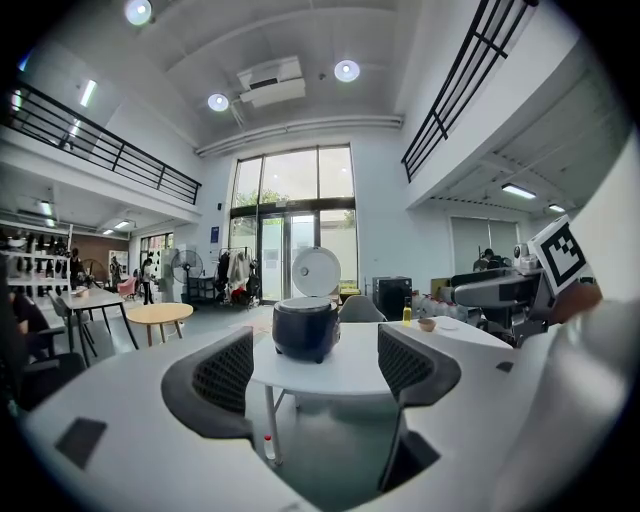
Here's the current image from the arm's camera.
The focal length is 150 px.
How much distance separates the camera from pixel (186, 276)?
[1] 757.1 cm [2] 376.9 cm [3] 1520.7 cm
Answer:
2
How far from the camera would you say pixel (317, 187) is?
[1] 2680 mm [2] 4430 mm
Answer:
2
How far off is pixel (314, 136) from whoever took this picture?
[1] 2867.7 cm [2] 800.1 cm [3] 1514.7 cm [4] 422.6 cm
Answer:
4
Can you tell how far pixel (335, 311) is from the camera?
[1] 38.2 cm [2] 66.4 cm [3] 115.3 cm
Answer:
2
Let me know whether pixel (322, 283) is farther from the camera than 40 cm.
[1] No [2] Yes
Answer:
2
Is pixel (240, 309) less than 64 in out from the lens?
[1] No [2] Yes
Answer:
1
